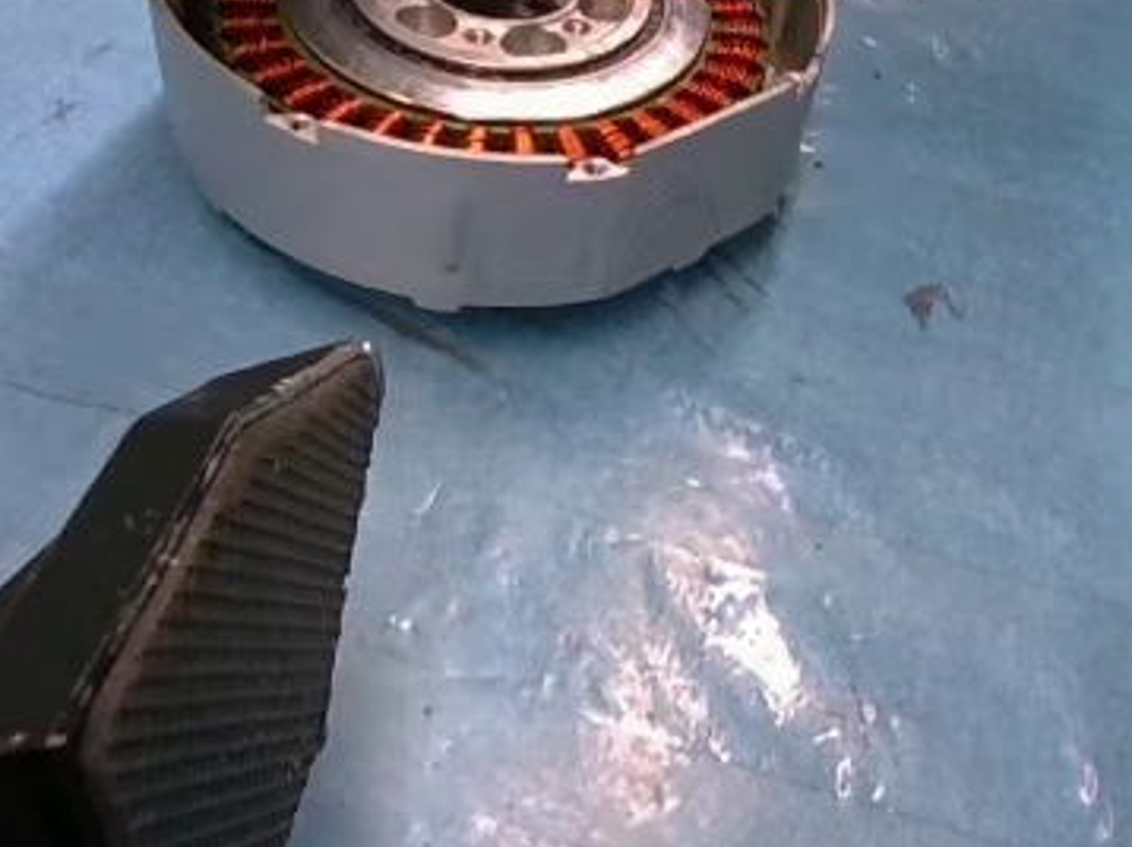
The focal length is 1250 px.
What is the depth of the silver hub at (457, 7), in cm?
17.1
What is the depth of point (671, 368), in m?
0.16
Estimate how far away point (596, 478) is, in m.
0.15
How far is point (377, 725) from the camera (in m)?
0.12
